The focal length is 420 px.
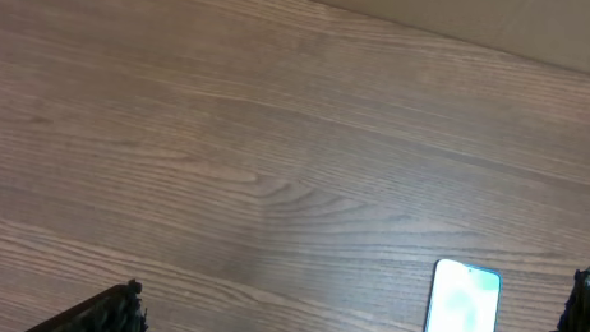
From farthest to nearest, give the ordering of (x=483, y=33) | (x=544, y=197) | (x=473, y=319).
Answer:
1. (x=483, y=33)
2. (x=544, y=197)
3. (x=473, y=319)

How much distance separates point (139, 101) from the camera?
1.731 feet

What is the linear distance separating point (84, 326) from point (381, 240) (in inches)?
16.57

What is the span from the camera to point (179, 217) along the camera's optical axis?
48.5 centimetres

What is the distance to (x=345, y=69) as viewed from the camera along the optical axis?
537mm

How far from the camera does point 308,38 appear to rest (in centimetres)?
55.1

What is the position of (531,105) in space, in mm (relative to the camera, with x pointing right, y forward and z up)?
(313, 517, 80)

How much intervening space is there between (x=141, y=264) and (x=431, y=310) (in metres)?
0.320

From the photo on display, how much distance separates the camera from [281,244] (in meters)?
0.473

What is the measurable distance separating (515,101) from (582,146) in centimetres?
10.4

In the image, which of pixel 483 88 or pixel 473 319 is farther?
pixel 483 88

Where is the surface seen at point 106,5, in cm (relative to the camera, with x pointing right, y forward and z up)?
(-24.5, 56.9, 21.0)

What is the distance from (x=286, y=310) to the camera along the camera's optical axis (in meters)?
0.452

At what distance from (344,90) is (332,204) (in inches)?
5.93

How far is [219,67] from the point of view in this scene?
1.774 feet

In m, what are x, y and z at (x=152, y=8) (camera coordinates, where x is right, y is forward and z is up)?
(-0.186, 0.568, 0.209)

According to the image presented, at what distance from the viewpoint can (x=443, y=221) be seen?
476mm

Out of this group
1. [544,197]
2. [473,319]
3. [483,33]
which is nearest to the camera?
[473,319]

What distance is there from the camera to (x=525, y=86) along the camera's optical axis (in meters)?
0.525

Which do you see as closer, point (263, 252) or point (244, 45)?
point (263, 252)

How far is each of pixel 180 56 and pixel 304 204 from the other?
249 mm

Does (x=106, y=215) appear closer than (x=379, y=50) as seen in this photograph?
Yes

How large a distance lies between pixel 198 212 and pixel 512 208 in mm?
372
